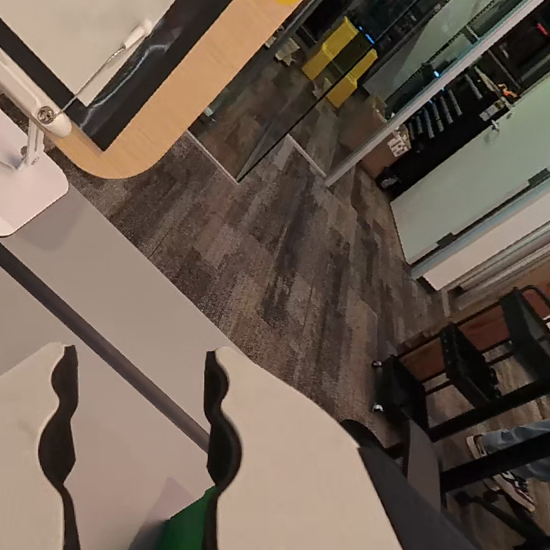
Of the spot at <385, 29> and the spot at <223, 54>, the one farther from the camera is the spot at <385, 29>.
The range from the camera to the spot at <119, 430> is 0.438 metres.
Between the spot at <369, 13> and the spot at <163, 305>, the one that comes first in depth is the spot at <163, 305>.
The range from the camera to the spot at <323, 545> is 0.073 metres.
